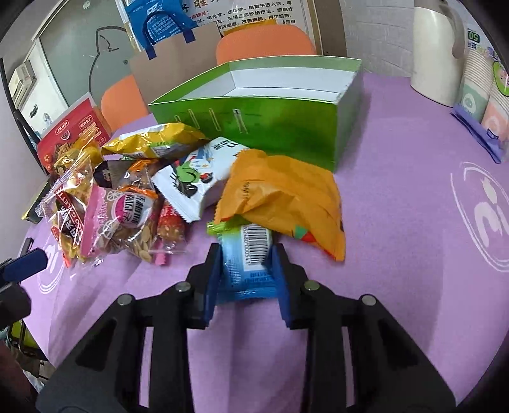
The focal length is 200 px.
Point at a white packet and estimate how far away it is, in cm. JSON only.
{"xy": [193, 182], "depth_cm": 14.4}
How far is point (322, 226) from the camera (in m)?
0.110
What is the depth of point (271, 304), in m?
0.105
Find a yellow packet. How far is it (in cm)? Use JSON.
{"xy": [172, 141], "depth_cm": 15.2}
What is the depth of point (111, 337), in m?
0.047
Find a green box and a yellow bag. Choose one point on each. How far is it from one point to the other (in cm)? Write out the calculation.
Green box: at (296, 106), depth: about 13.1 cm
Yellow bag: at (287, 195), depth: about 11.3 cm
Gap in the image plane: about 6.8 cm
Depth gap = 13.1 - 11.3 = 1.8 cm
Total distance = sqrt(gap in the image plane^2 + depth gap^2) = sqrt(6.8^2 + 1.8^2) = 7.0 cm
